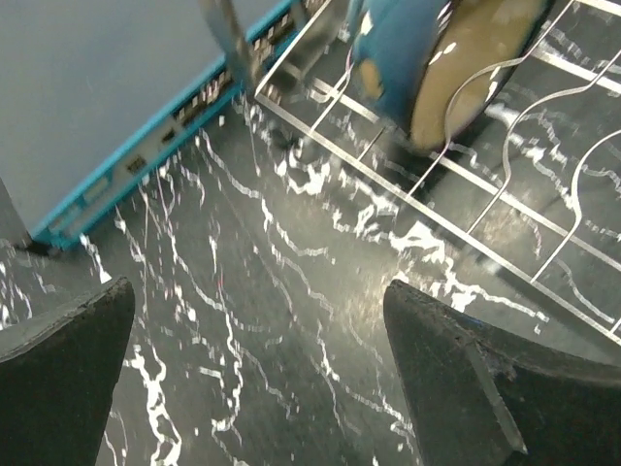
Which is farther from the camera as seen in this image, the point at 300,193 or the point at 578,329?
the point at 300,193

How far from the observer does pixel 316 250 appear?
302 mm

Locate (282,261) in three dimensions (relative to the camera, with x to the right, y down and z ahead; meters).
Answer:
(-0.021, 0.021, 0.305)

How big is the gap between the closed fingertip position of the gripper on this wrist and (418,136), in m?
0.132

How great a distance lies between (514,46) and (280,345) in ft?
0.764

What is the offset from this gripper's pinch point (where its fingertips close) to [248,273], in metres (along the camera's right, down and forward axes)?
(-0.027, 0.011, 0.161)

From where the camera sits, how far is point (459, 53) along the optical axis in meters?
0.251

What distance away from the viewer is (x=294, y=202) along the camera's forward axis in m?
0.316

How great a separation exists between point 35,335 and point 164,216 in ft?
0.863

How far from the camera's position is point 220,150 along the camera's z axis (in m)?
0.342

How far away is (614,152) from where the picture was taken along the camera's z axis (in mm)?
278

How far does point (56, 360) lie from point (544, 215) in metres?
0.279

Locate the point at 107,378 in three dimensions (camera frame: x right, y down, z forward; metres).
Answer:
(-0.060, 0.043, 0.117)

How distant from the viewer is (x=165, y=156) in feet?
1.151

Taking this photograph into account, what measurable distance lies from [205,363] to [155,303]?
0.209ft

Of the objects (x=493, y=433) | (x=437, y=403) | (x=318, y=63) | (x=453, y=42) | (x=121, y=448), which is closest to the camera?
(x=493, y=433)

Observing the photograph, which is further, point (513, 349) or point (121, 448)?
point (121, 448)

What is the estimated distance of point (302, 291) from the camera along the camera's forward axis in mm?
297

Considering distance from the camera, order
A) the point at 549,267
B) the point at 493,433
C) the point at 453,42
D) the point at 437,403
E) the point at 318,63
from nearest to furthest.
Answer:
the point at 493,433, the point at 437,403, the point at 453,42, the point at 549,267, the point at 318,63

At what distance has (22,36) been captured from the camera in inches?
14.79

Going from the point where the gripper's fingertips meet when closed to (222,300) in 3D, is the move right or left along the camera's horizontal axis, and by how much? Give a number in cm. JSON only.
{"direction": "left", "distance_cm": 4.7}

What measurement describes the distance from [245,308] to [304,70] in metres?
0.191

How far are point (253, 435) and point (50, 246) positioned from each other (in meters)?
0.230

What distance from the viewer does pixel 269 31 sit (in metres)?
0.325

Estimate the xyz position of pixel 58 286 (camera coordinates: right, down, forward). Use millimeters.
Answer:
(-220, 47, 342)

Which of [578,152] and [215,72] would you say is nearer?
[578,152]

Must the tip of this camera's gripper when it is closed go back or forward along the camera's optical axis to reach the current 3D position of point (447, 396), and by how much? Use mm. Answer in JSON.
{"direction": "back", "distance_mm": 46}
